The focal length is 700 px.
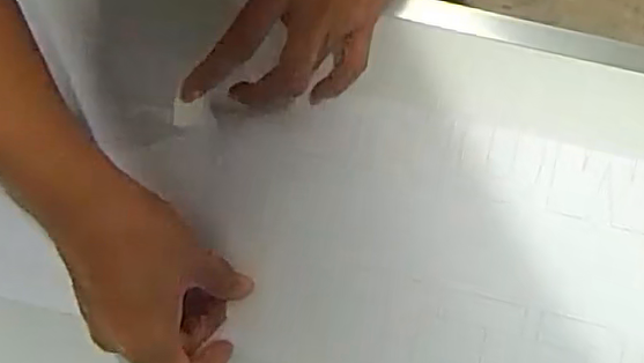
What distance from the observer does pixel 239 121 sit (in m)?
0.48

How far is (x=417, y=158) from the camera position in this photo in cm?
48.6

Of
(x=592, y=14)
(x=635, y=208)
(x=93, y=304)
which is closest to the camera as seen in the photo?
(x=93, y=304)

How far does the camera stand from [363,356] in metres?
0.47

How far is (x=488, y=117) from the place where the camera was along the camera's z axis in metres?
0.48

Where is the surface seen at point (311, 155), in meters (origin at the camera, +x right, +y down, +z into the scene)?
(-0.007, -0.018, 0.487)

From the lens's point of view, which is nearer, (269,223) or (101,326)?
(101,326)

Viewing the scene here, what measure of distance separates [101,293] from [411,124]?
23.4cm

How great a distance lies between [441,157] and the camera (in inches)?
19.05

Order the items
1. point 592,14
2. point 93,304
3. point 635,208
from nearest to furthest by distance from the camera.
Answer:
point 93,304 < point 635,208 < point 592,14

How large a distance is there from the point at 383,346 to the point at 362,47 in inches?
7.81

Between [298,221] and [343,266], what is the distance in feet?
0.14

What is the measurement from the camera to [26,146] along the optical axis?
1.113 feet

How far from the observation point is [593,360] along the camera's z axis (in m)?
0.45

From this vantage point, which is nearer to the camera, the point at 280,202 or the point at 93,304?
the point at 93,304

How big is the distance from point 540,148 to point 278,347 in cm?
22.3

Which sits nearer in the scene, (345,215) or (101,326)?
(101,326)

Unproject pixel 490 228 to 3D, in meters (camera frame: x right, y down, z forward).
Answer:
(0.115, 0.032, 0.476)

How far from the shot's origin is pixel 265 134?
48.1cm

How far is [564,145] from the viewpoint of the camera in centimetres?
47.6

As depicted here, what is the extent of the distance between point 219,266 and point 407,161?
0.495 ft

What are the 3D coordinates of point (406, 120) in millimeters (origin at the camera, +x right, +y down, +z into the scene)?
(59, -42, 485)

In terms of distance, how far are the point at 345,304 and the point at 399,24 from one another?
0.20 meters
